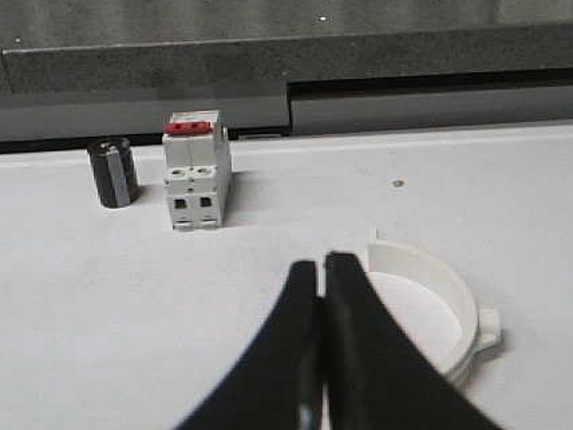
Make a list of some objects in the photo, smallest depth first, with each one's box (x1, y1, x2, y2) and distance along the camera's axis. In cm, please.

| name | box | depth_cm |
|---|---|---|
| white box with red top | [162, 110, 232, 230] | 45.8 |
| black cylinder | [87, 137, 139, 208] | 48.1 |

